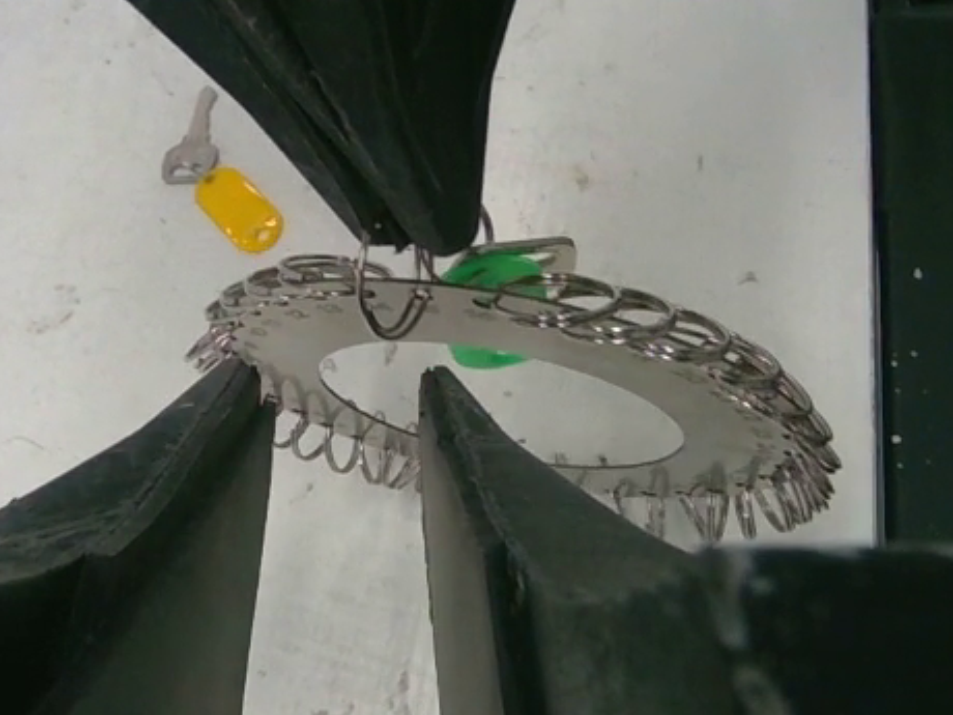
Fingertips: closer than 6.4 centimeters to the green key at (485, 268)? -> Yes.
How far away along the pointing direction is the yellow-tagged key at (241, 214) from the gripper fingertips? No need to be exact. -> ~17 centimeters.
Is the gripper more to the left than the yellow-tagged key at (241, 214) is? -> No.
